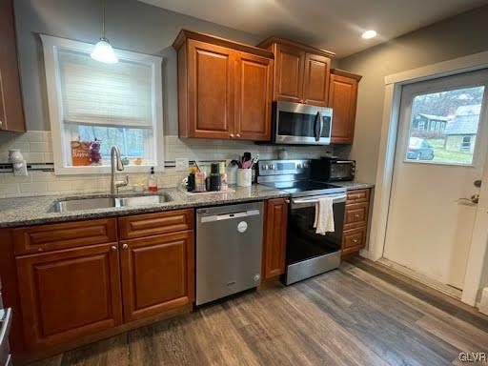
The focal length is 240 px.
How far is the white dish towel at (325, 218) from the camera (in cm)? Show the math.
Endpoints: (322, 197), (324, 234)
Real size ~ 36.4 cm
Apparent size = sqrt((324 - 322)**2 + (234 - 197)**2) = 37 px
Distance = focal length * real size / apparent size = 240 * 36.4 / 37 = 236.1 cm
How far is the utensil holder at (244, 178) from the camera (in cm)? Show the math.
Endpoints: (244, 168), (244, 187)
Real size ~ 19.0 cm
Apparent size = 187 - 168 = 19 px
Distance = focal length * real size / apparent size = 240 * 19.0 / 19 = 240.0 cm
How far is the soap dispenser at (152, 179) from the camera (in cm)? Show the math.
Endpoints: (152, 166), (152, 191)
Real size ~ 23.5 cm
Apparent size = 191 - 166 = 25 px
Distance = focal length * real size / apparent size = 240 * 23.5 / 25 = 225.6 cm
